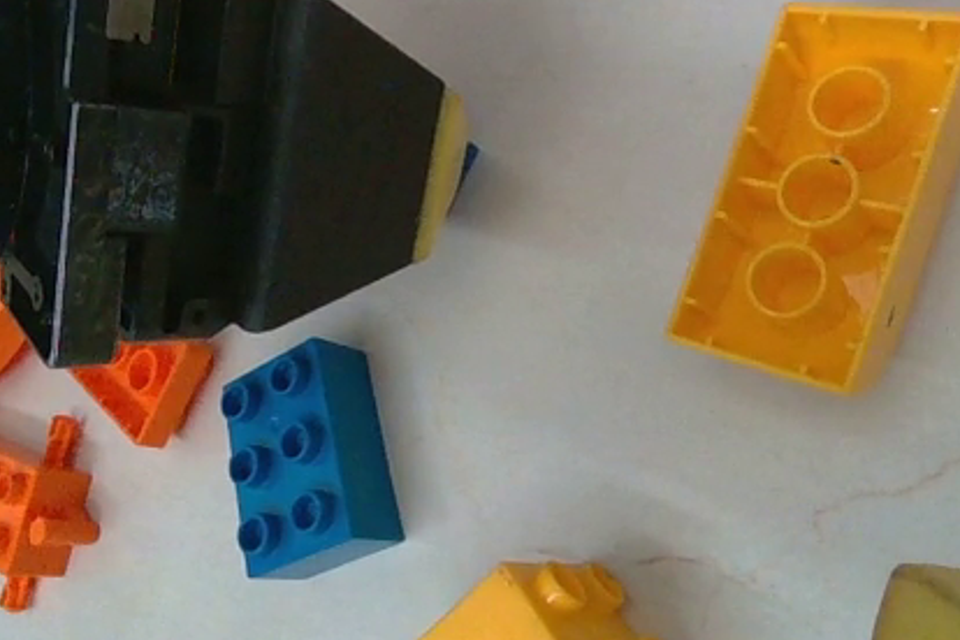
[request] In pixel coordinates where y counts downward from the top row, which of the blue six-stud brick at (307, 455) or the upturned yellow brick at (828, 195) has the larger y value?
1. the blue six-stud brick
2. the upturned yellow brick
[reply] 1. the blue six-stud brick
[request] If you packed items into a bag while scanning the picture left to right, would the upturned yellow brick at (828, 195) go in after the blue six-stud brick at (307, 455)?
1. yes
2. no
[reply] 1. yes
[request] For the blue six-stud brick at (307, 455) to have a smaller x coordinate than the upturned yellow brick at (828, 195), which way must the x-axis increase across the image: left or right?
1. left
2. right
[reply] 2. right
